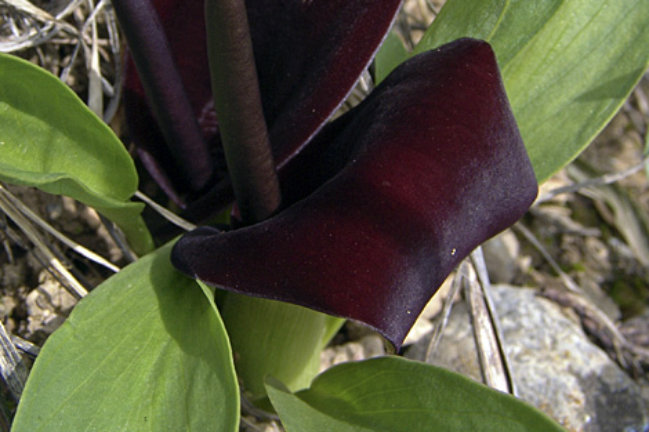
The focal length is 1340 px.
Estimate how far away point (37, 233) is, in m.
0.340
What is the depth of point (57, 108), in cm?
29.0
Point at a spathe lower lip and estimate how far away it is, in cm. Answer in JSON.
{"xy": [385, 199], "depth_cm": 28.5}
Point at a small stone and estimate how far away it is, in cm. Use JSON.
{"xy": [559, 378], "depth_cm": 38.3}
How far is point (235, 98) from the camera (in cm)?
29.6
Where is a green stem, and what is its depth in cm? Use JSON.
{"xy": [275, 341], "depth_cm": 33.2}
